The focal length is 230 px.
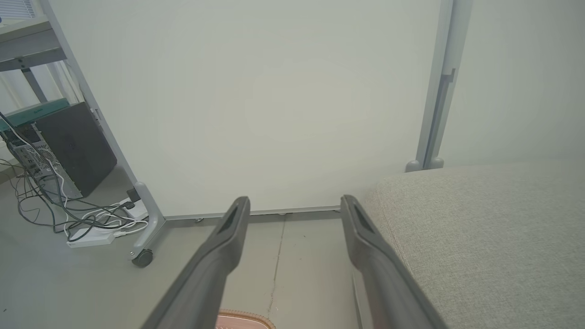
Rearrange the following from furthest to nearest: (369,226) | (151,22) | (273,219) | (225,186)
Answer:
(273,219) > (225,186) > (151,22) > (369,226)

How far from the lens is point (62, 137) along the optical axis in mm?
1193

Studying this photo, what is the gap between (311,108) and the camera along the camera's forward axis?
2.112 feet

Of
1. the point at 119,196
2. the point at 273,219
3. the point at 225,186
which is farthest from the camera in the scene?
the point at 119,196

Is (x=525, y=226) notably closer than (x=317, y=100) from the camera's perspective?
Yes

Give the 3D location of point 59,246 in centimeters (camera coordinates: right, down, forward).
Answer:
(-100.8, 27.0, 91.8)

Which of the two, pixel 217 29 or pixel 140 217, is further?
pixel 140 217

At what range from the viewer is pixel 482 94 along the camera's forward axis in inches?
23.83

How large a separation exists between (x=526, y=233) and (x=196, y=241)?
2.973 feet

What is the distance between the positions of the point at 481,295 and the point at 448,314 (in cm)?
4.1

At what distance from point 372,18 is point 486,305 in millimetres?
603

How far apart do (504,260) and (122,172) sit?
1.904m

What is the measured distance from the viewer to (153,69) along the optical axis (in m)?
0.597

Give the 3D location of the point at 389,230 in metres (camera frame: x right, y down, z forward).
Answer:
(0.153, 0.074, 0.354)

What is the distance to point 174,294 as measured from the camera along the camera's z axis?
6.1 cm

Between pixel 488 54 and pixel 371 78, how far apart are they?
299 millimetres

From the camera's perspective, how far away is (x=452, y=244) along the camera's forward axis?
0.284m

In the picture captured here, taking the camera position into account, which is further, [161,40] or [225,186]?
[225,186]

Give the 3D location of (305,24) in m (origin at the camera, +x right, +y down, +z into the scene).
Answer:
(0.029, -0.386, 0.535)

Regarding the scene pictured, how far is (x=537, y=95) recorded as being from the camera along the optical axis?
590mm

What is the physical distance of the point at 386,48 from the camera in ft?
1.829

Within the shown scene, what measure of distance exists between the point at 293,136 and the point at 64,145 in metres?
1.371

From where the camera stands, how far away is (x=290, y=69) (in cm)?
59.1
